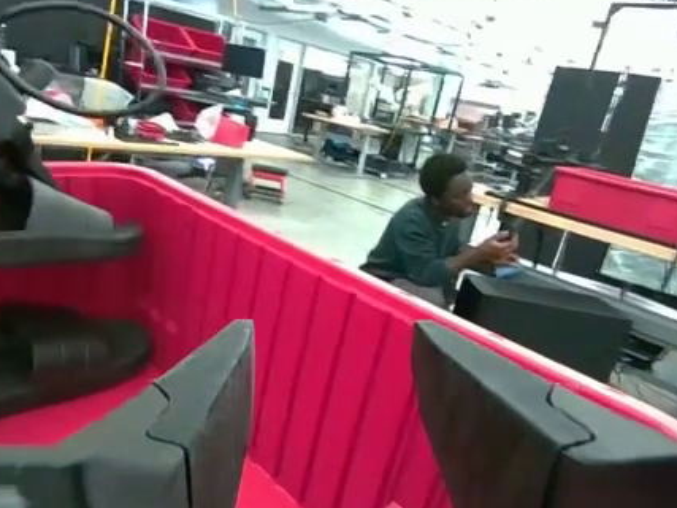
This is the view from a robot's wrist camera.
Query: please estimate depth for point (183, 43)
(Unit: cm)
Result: 418.9 cm
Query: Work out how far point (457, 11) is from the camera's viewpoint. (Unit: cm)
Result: 590.4 cm
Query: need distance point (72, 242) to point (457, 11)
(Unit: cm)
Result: 631.1 cm
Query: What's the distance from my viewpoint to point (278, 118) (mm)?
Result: 6188 mm
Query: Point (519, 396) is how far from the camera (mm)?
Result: 72 mm
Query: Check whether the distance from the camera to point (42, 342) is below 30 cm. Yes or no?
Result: No
